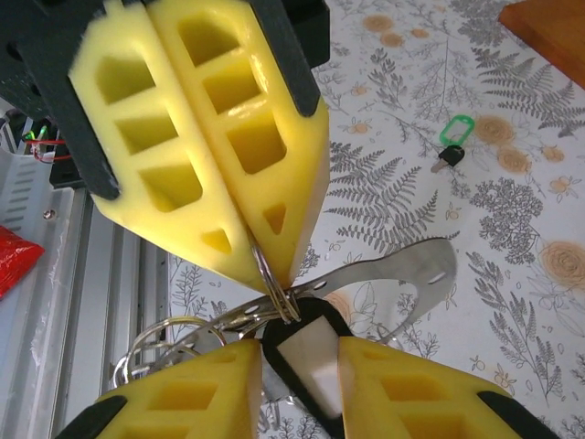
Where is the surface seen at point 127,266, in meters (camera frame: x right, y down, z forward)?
(-0.137, 0.039, 0.289)

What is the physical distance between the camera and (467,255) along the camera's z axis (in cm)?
28.0

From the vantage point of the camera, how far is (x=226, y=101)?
7.6 cm

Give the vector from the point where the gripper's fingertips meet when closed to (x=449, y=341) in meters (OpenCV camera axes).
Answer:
(0.106, 0.049, 0.153)

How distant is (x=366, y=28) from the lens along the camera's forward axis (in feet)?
1.487

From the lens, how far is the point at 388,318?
0.257 meters

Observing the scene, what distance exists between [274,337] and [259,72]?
6.5 centimetres

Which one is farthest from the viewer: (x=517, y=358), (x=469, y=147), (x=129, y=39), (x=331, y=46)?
(x=331, y=46)

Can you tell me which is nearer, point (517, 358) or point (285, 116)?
point (285, 116)

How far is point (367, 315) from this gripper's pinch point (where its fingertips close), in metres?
0.177

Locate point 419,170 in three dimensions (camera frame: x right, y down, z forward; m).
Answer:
(0.114, -0.045, 0.328)

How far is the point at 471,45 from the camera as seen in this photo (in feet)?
1.398

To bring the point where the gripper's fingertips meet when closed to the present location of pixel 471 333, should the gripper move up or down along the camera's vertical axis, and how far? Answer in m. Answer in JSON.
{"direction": "down", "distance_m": 0.045}

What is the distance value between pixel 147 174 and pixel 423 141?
0.323m

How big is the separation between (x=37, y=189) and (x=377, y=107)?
34.4cm

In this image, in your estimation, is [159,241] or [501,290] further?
[501,290]

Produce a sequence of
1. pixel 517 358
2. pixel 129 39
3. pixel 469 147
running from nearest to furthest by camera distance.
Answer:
pixel 129 39 < pixel 517 358 < pixel 469 147

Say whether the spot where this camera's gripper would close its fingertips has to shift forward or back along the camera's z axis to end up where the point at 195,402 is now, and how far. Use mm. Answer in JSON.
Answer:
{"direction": "back", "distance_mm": 21}

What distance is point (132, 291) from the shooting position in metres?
0.278

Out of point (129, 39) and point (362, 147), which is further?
point (362, 147)

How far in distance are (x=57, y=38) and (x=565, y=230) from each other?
13.72 inches

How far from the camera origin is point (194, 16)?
0.071 metres

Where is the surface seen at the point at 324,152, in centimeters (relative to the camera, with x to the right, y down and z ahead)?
(0.6, -1.4, 7.6)

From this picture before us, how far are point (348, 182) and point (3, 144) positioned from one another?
35.8cm

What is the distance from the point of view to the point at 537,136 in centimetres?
34.4

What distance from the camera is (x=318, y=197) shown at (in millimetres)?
80

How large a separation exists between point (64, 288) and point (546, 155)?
43.6 cm
